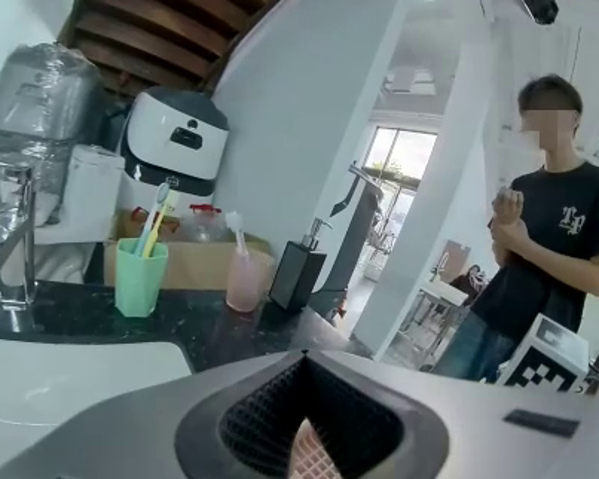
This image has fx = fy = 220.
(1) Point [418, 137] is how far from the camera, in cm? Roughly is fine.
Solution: 515 cm.
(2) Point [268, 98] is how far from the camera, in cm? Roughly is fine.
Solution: 115 cm.
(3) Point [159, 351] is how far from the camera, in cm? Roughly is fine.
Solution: 24 cm.
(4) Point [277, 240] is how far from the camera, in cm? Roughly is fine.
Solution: 92 cm.
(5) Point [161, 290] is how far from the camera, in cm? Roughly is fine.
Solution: 33 cm.
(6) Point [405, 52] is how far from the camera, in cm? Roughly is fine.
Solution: 339 cm.
